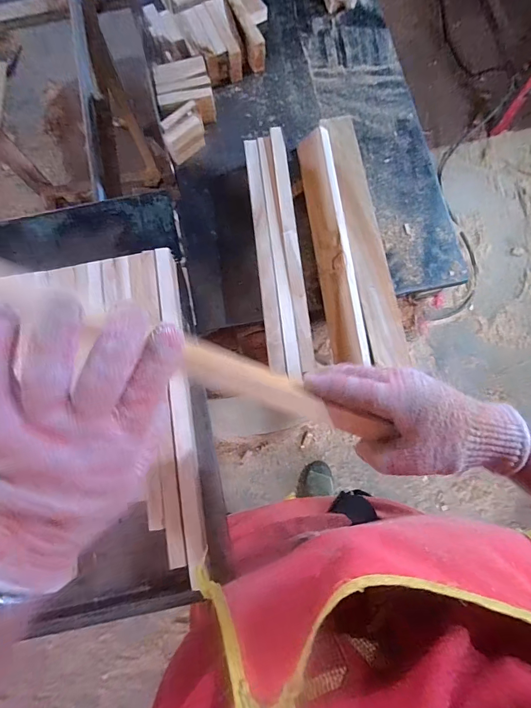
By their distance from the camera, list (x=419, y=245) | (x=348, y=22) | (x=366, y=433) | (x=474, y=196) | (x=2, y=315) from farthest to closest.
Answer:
(x=474, y=196) → (x=348, y=22) → (x=419, y=245) → (x=366, y=433) → (x=2, y=315)

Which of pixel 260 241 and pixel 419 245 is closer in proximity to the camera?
pixel 260 241

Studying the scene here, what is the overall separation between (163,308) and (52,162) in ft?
4.850

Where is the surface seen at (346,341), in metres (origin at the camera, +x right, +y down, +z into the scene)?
(0.112, -0.018, 0.503)

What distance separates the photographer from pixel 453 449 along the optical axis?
0.925ft

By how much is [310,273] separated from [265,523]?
47.0cm

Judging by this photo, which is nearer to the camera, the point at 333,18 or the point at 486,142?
the point at 333,18

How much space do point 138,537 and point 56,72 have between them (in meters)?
2.252

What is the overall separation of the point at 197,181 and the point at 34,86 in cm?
182.1

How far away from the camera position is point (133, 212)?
1.901ft

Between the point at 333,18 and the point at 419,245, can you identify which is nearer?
the point at 419,245

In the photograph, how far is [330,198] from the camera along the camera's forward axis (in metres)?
0.525

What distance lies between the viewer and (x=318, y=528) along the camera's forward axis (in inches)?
24.85

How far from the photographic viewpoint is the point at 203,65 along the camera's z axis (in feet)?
1.913

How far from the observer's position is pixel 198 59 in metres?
0.583

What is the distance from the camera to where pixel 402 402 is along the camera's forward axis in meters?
0.284

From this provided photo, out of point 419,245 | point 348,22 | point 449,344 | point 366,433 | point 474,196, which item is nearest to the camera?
point 366,433

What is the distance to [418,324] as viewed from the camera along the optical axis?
2.063 feet

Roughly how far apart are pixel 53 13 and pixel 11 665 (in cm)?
190.9

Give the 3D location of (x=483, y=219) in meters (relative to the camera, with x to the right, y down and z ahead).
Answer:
(0.991, -0.611, 1.648)

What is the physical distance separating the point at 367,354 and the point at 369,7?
661 millimetres

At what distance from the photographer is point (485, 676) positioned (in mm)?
171

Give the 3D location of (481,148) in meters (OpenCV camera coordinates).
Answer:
(0.987, -0.940, 1.655)
